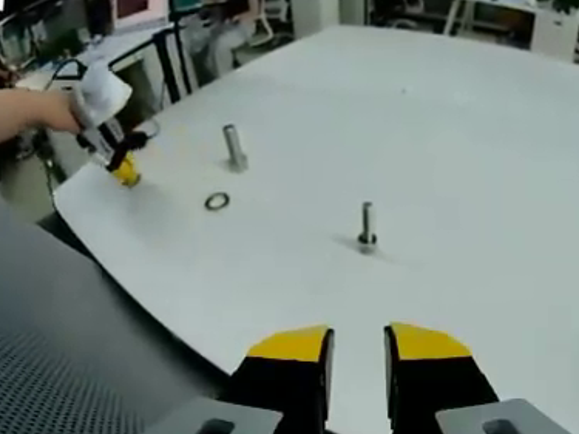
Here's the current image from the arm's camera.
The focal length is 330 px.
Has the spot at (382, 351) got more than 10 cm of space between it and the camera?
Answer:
Yep
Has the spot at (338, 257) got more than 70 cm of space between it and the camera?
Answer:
Nope
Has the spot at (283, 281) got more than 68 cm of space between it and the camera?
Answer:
Nope
